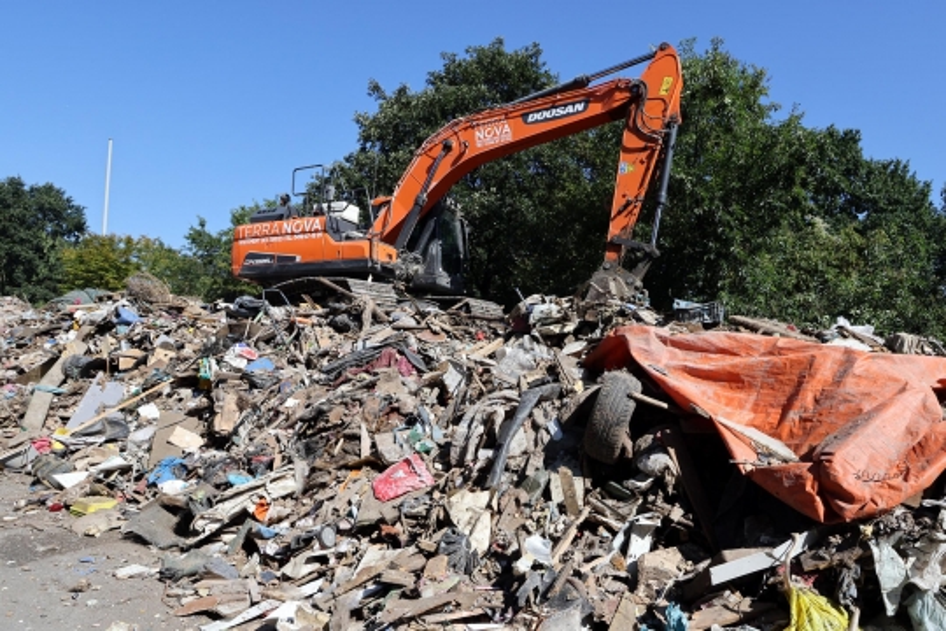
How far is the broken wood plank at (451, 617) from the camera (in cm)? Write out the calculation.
Opposite edges: (424, 621), (486, 612)
Physical size ≈ 37.6 cm
Apparent size = √((486 - 424)² + (621 - 612)²) = 63 px
Focal length ≈ 750 px
Depth = focal length × physical size / apparent size = 750 × 37.6 / 63 = 447.6 cm
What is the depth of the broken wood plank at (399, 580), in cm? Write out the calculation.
Opposite edges: (380, 575), (415, 581)
Physical size ≈ 23.4 cm
Apparent size = √((415 - 380)² + (581 - 575)²) = 36 px
Depth = focal length × physical size / apparent size = 750 × 23.4 / 36 = 487.5 cm
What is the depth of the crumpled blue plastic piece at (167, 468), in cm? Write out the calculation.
Opposite edges: (147, 478), (186, 466)
Physical size ≈ 40.2 cm
Apparent size = √((186 - 147)² + (478 - 466)²) = 41 px
Depth = focal length × physical size / apparent size = 750 × 40.2 / 41 = 735.4 cm
